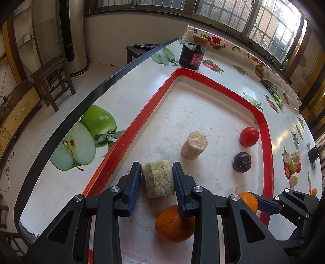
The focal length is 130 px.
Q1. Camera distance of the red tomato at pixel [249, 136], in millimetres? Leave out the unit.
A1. 150

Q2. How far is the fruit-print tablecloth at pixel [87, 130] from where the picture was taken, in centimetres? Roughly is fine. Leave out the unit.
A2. 13

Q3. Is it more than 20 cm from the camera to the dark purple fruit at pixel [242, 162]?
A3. No

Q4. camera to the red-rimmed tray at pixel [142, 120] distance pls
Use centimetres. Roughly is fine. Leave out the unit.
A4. 14

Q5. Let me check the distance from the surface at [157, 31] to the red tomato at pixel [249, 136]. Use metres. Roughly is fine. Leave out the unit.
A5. 1.42

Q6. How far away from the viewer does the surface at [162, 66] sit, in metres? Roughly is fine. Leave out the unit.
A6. 0.25

